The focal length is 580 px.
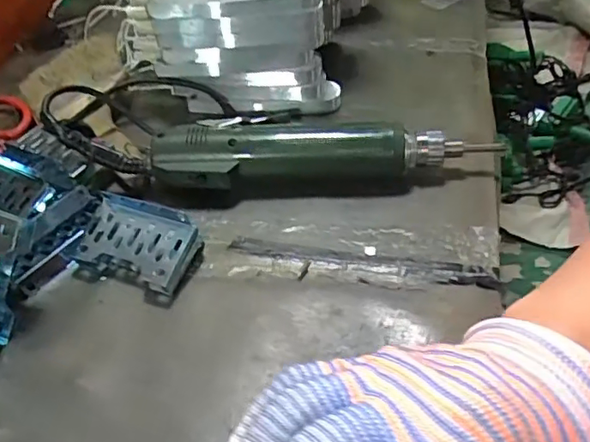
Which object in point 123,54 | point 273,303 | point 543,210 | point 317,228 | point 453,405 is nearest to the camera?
point 453,405

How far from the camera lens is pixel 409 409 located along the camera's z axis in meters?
0.176

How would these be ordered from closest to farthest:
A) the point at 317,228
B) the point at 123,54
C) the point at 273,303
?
the point at 273,303, the point at 317,228, the point at 123,54

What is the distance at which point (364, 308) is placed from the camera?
13.56 inches

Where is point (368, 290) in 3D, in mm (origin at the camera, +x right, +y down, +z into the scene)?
(45, 43, 354)

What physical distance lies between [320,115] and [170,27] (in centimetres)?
14.0

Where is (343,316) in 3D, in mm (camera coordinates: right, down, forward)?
(29, 56, 341)

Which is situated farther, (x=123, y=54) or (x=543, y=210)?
(x=543, y=210)

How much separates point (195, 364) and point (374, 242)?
0.138m

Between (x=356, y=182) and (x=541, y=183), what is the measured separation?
1196 millimetres

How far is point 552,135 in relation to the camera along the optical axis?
4.938 feet

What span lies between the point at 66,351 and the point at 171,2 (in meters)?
0.278

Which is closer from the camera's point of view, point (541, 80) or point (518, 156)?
point (518, 156)

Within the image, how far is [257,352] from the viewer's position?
12.86 inches

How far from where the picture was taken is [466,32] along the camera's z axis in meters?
0.563

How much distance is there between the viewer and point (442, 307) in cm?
34.0

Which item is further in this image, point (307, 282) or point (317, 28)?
point (317, 28)

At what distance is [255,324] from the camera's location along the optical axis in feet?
1.118

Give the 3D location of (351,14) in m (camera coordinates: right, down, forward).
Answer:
(0.059, -0.218, 0.610)

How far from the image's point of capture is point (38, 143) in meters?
0.449

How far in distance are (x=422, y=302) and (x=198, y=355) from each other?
0.135m

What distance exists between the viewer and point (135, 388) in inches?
12.49

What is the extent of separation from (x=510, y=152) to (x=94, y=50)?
121.0cm
